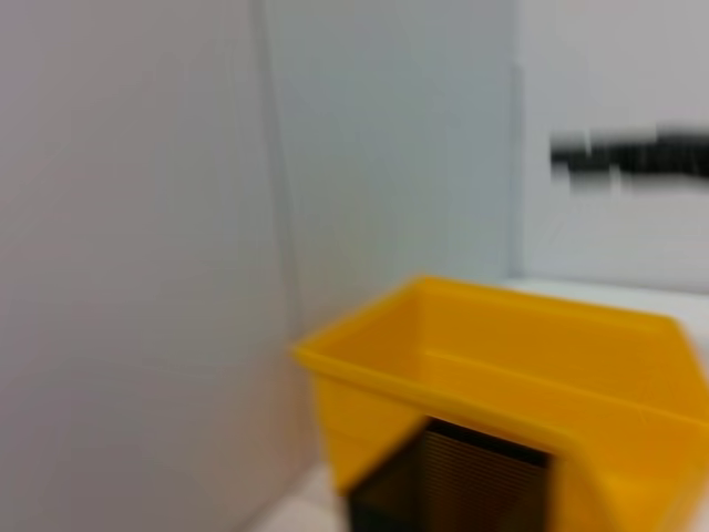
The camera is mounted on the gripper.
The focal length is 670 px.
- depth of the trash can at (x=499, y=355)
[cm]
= 47.8
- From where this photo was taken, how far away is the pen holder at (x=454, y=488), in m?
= 0.346
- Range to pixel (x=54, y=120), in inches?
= 11.5
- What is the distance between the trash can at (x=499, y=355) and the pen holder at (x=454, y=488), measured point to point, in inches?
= 5.9
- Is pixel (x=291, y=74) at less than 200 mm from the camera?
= No
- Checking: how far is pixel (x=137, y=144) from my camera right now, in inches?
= 13.0
